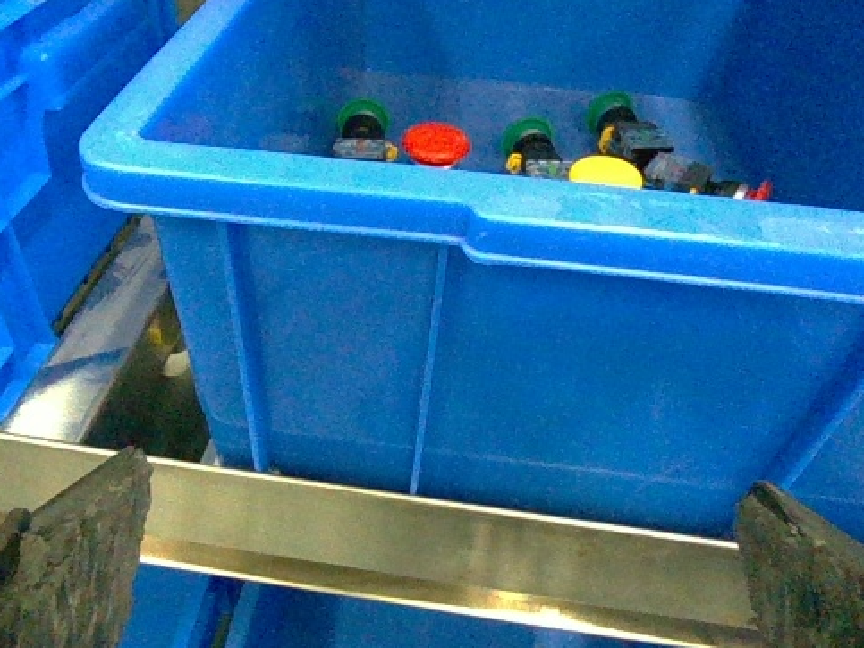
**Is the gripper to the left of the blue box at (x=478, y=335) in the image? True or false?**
true

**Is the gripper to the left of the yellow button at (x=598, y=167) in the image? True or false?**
true

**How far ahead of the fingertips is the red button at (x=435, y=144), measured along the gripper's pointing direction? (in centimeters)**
Still 40.0 centimeters.

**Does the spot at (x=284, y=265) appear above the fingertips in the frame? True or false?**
True.

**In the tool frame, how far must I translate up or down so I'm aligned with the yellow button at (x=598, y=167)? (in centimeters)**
Move the gripper 6.4 centimeters down.

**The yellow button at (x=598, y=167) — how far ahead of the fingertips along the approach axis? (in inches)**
Close to 14.0 inches.

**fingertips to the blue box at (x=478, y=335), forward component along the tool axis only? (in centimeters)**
11.8 centimeters.

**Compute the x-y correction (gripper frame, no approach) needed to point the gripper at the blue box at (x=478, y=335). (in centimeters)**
Move the gripper 2.3 centimeters right and 4.5 centimeters down.

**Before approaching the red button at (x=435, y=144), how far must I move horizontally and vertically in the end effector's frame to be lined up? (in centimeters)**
Go 3.1 centimeters right and 6.2 centimeters down.

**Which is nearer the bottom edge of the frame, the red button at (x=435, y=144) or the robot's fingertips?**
The robot's fingertips are closer to the bottom edge than the red button at (x=435, y=144).

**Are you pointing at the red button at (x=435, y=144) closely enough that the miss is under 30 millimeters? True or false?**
false

